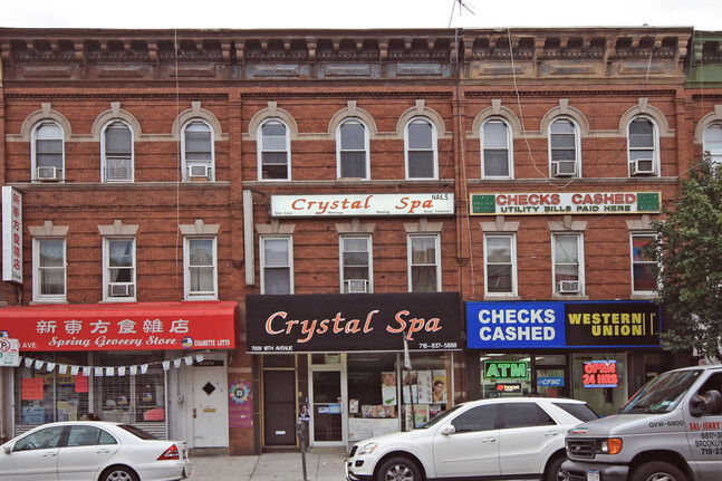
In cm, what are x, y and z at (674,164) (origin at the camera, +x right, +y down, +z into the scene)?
(789, -191, 2183)

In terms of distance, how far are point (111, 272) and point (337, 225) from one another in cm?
559

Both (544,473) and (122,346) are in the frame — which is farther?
(122,346)

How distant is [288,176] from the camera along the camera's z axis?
2150cm

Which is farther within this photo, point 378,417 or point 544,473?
point 378,417

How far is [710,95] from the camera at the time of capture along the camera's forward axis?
22056 mm

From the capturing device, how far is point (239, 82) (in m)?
21.7

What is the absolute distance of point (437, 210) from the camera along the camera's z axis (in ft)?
70.0

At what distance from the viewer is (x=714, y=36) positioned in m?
21.8

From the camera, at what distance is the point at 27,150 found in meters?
21.2

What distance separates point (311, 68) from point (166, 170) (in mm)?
4383

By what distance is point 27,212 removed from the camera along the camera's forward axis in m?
21.1

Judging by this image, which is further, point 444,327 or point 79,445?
point 444,327

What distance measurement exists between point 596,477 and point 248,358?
11.3 m

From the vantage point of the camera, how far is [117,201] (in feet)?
69.6

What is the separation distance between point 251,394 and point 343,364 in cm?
230

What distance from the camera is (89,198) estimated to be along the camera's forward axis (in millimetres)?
21207

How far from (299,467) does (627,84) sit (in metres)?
12.4

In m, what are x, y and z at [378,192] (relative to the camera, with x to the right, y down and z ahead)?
(0.44, -1.18, 21.41)

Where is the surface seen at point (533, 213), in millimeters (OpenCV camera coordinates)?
(4275, -662, 21490)

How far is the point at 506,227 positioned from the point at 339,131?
15.6 feet
